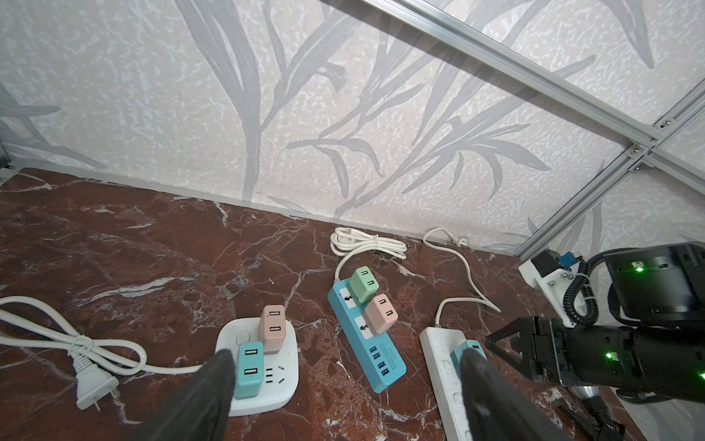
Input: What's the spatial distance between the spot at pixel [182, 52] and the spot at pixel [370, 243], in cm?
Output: 43.7
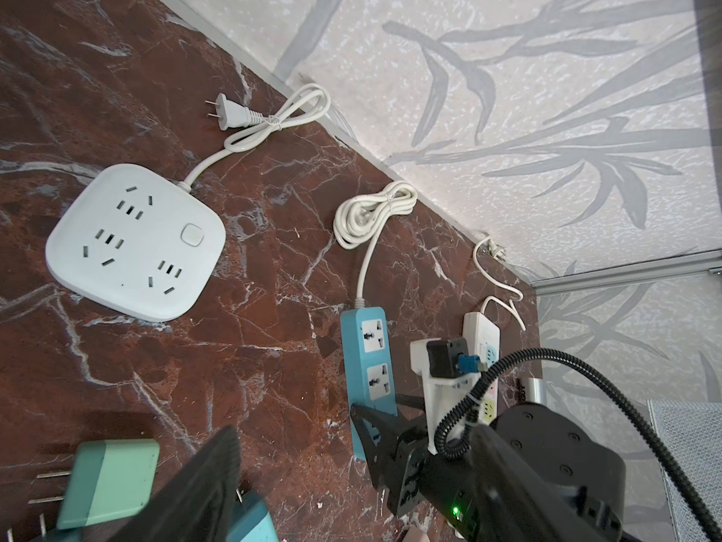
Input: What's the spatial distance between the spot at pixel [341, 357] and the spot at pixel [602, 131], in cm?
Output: 45.9
